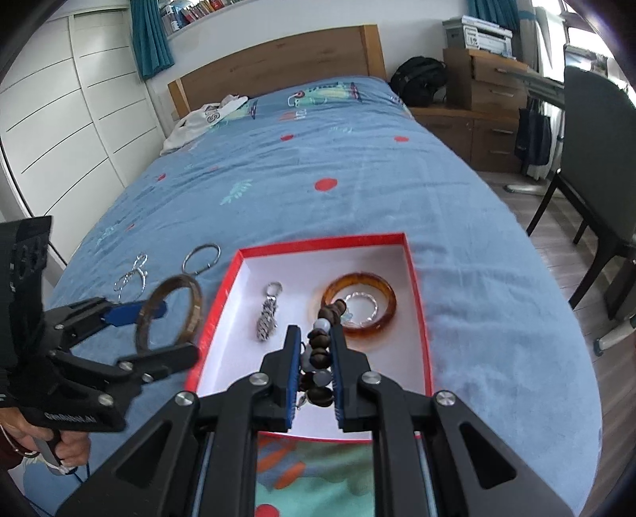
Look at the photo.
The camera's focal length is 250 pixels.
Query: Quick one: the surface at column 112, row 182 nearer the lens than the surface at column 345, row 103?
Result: no
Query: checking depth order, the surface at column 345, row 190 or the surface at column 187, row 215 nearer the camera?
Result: surface at column 345, row 190
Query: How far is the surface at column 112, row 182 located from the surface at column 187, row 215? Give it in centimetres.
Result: 132.1
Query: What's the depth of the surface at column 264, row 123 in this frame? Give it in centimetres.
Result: 94.1
